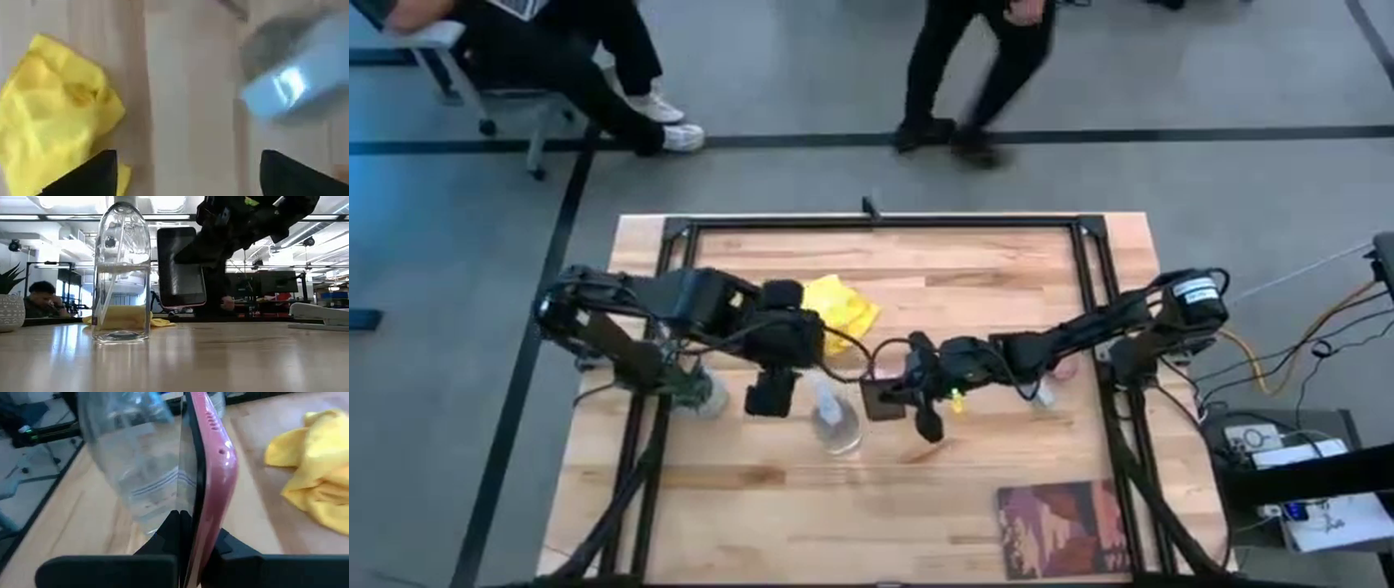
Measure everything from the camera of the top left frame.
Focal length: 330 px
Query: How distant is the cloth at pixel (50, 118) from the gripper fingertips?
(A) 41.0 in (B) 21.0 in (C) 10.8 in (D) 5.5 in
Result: C
